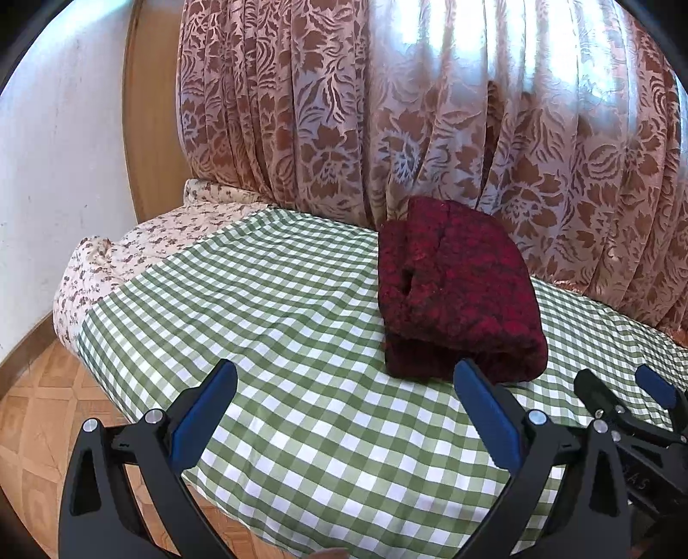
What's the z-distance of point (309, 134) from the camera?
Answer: 0.522 meters or so.
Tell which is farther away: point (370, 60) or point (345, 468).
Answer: Point (370, 60), by depth.
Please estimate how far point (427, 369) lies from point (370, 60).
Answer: Straight line: 0.577 meters.
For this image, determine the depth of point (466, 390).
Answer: Its depth is about 0.093 meters.
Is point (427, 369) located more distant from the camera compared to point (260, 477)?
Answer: Yes
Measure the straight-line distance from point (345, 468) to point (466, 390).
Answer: approx 0.163 meters
